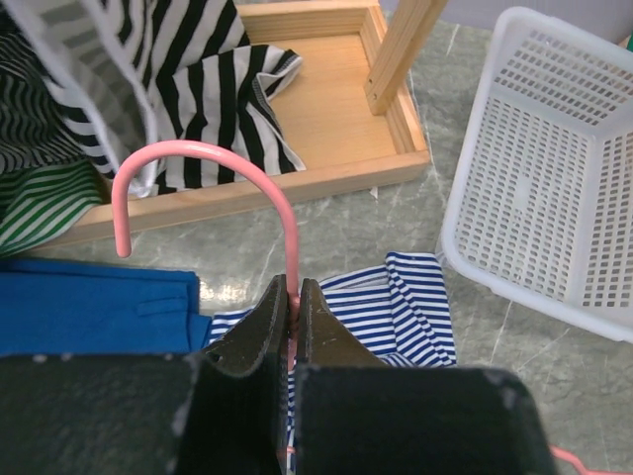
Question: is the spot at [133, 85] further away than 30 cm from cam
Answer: No.

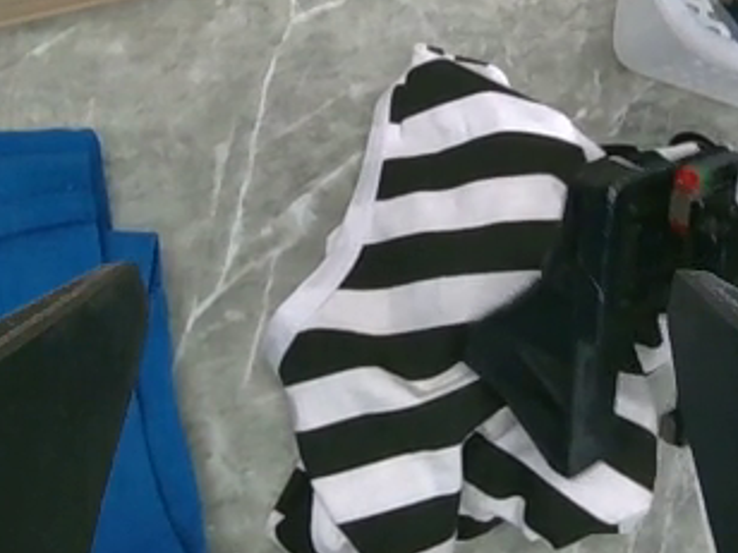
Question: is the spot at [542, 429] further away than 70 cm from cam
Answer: No.

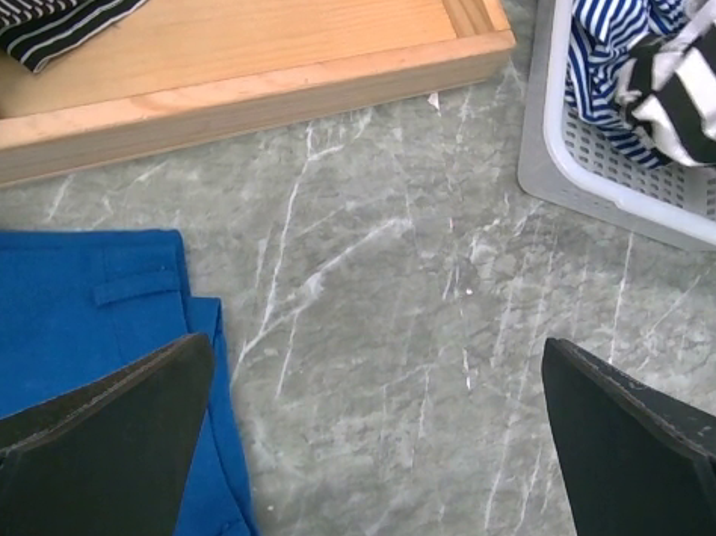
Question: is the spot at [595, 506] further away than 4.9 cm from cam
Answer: Yes.

